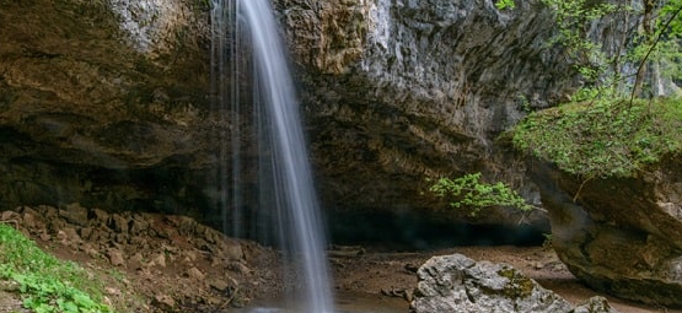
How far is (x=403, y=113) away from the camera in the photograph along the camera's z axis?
47.7 ft

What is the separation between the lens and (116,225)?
13.6 m

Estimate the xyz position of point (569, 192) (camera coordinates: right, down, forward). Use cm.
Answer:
(553, 84, 1424)

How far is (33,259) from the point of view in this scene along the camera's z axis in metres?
7.89

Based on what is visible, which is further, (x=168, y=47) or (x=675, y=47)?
(x=675, y=47)

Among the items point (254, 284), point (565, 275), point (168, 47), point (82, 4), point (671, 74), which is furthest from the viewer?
point (671, 74)

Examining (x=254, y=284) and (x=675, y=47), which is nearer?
(x=254, y=284)

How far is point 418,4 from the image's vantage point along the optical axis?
1325cm

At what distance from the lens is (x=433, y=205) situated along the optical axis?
64.5 feet

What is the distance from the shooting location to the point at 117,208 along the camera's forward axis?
1494 centimetres

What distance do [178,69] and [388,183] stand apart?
9116 mm

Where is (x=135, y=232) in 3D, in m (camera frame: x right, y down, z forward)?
(-5.18, 1.91, 13.81)

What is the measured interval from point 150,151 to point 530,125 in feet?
32.6

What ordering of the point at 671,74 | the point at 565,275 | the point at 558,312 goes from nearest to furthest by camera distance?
the point at 558,312 → the point at 565,275 → the point at 671,74

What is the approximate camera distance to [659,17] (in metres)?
4.79

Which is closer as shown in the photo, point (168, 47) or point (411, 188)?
point (168, 47)

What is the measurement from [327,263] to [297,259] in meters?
2.24

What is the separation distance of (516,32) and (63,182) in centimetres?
1290

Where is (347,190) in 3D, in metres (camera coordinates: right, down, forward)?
(0.15, 1.09, 18.24)

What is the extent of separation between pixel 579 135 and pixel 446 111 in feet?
11.2

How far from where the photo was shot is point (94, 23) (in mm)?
8078

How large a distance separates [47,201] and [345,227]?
37.4ft

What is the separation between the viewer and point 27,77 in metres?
9.28
